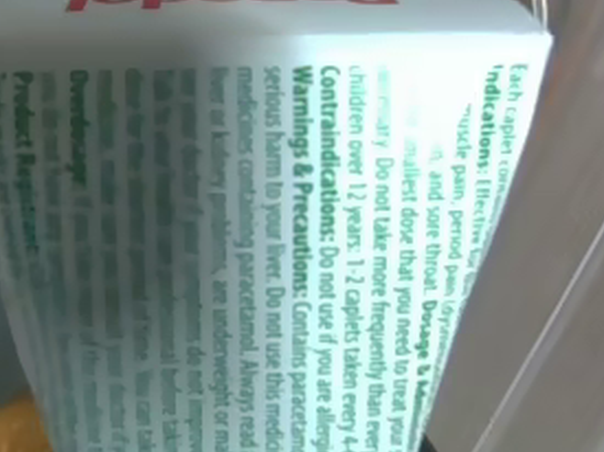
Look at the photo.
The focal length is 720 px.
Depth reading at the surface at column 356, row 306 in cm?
6.5 cm
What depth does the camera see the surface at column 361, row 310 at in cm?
6.5 cm
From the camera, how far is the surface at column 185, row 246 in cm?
6.0 cm
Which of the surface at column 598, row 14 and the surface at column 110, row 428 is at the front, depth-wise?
The surface at column 110, row 428
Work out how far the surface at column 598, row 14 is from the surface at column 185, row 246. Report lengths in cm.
15.6 cm
